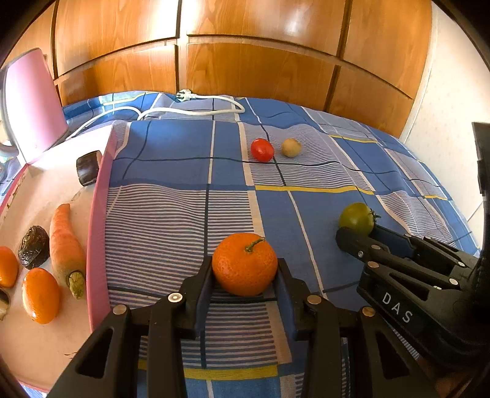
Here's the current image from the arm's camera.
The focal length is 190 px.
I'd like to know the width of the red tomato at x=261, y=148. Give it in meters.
Close to 0.030 m.

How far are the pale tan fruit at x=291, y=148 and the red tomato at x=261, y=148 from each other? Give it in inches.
About 1.7 in.

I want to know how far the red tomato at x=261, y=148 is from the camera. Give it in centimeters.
Roughly 20.4 cm.

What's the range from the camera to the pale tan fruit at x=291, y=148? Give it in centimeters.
Looks like 21.8 cm.

